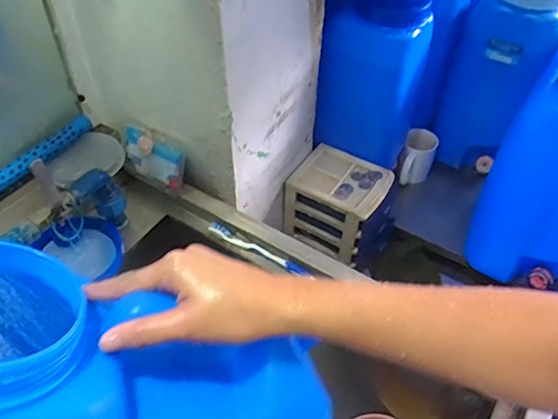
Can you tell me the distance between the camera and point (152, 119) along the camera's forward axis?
0.740 meters

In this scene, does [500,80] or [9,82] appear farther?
[500,80]

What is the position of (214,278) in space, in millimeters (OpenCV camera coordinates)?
(-44, 47, 335)

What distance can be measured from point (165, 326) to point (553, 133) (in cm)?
66.7

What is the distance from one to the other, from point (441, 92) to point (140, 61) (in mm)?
676

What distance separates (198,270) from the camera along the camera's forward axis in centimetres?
33.8

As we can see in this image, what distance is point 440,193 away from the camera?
1207 millimetres

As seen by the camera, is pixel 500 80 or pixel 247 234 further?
pixel 500 80

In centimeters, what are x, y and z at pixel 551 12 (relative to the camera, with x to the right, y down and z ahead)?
(49.6, -36.0, 89.4)

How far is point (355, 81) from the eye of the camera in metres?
0.885

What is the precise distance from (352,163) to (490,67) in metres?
0.349

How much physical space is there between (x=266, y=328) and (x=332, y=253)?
0.679 metres

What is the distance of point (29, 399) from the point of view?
0.271 metres

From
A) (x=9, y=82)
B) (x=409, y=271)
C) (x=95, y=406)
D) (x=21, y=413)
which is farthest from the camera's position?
(x=409, y=271)

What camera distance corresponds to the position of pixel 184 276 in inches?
13.15

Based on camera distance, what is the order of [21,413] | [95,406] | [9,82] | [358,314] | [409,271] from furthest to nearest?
[409,271], [9,82], [358,314], [95,406], [21,413]

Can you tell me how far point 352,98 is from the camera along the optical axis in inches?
35.82

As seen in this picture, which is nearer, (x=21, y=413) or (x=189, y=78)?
(x=21, y=413)

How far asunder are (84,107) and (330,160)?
0.461m

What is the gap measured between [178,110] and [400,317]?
48.1 cm

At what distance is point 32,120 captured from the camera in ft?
2.265

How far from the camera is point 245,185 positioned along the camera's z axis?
0.778 m

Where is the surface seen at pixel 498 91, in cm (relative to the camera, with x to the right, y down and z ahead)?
(46.2, -24.8, 103.3)
